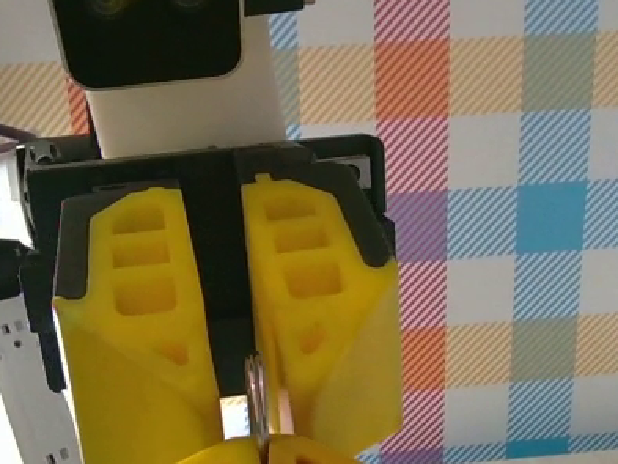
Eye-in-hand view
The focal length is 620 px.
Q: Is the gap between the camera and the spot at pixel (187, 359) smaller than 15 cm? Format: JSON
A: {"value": true}
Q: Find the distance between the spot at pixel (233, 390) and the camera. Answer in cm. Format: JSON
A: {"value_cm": 16.7}
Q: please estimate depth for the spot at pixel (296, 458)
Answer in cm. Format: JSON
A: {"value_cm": 8.2}
